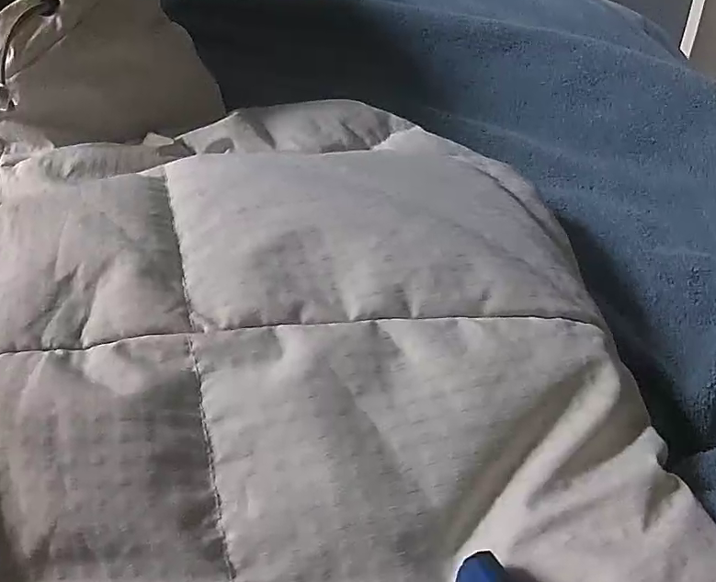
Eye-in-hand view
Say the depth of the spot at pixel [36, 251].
6.5 in, roughly.
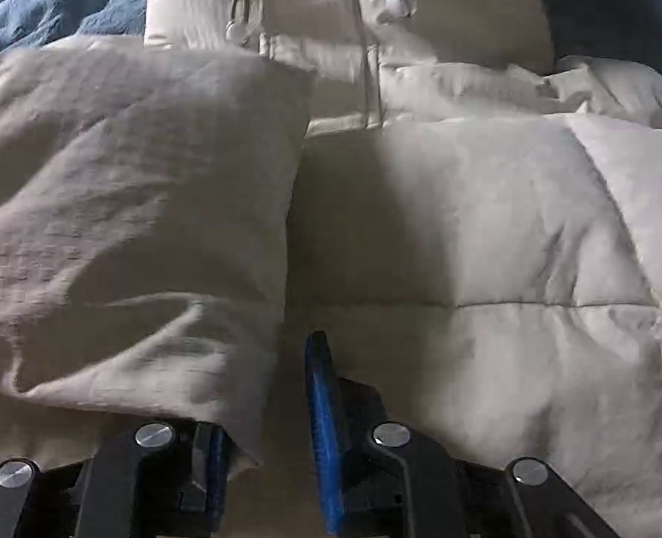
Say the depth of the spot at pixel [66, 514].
2.4 in, roughly.
